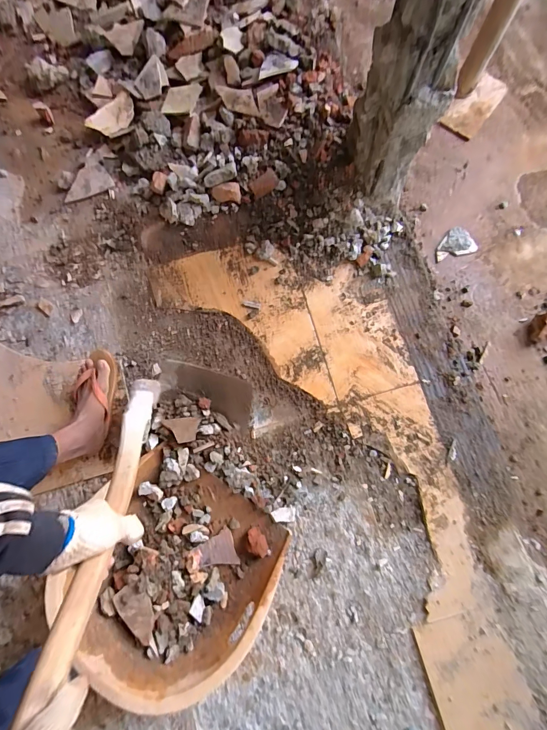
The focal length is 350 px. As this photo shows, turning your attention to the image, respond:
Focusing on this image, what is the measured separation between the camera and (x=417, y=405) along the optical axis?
0.83 meters

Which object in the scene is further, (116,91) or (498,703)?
(116,91)

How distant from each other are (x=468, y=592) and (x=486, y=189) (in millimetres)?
1028

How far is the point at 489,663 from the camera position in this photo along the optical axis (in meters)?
0.72

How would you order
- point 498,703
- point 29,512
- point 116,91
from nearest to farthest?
1. point 29,512
2. point 498,703
3. point 116,91

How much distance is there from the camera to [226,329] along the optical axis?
898 mm

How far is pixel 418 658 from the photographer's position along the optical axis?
0.74 m

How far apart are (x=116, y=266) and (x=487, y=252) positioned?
100.2 cm

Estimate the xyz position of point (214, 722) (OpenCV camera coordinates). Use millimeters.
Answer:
(-124, 751, 737)

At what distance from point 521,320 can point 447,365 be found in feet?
0.84

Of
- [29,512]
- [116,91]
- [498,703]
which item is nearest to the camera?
[29,512]

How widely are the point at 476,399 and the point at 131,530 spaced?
0.78 m

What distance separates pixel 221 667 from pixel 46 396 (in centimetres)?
70.2

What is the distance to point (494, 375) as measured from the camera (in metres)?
0.88

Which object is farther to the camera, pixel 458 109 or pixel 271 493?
pixel 458 109

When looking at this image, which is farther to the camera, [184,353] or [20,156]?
[20,156]

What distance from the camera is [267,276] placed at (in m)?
0.92

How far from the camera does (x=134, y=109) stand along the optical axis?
985 millimetres

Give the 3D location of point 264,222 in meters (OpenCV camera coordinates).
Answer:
(-0.023, -0.377, 0.931)

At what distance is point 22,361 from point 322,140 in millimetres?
946

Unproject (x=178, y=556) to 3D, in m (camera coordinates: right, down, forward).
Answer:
(-0.214, 0.429, 0.788)

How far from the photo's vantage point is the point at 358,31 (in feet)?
3.67

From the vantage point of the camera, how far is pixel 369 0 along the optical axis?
1.13 meters
